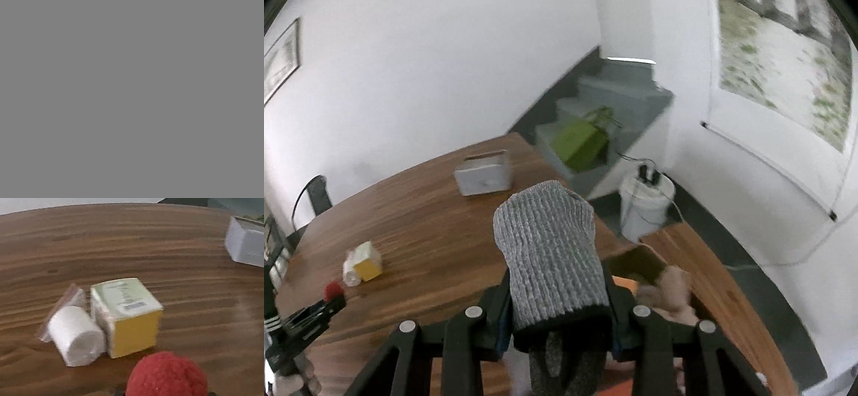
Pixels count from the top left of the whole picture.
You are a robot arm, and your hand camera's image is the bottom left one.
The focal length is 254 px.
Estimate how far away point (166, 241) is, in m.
0.411
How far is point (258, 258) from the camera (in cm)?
39.0
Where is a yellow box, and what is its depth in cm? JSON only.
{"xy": [131, 321], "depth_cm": 19.5}
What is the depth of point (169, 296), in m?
0.295
